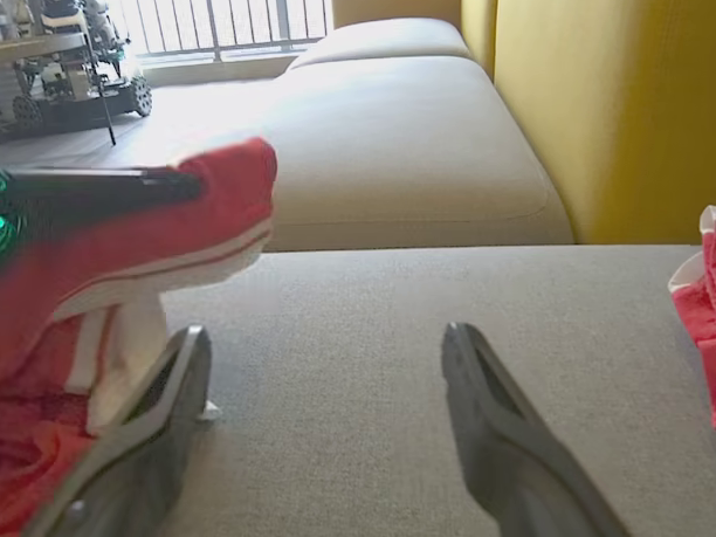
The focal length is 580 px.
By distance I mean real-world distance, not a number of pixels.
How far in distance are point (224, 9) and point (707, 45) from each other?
3845 millimetres

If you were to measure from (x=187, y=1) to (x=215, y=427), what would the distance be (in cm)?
416.6

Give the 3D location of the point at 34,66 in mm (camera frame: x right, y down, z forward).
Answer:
(-1685, -1057, 2924)

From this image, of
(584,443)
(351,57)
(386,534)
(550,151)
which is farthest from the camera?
(351,57)

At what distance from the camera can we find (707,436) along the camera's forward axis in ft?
0.829

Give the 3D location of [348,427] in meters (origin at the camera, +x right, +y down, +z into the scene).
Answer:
(-0.005, 0.075, 0.268)

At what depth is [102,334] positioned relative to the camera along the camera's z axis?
253mm

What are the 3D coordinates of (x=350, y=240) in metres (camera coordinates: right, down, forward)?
(-0.009, -0.031, 0.642)

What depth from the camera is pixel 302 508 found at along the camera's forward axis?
0.229 m

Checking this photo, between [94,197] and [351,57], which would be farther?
[351,57]

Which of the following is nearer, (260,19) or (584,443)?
(584,443)

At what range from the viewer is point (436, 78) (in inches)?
48.52

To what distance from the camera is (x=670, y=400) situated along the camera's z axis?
0.897 ft

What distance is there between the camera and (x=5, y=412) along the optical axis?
0.231 meters

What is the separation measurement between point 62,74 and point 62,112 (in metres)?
0.290

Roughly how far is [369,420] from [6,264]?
17.0 cm

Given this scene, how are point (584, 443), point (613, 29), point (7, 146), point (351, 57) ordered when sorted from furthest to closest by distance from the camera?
point (7, 146)
point (351, 57)
point (613, 29)
point (584, 443)

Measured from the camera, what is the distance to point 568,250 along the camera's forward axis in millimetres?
433

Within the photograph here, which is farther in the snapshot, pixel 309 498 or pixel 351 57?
pixel 351 57

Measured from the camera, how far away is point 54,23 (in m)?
2.665

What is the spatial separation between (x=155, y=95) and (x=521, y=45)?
3059 mm

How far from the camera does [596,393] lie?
280 millimetres

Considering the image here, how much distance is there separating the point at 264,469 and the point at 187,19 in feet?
13.776
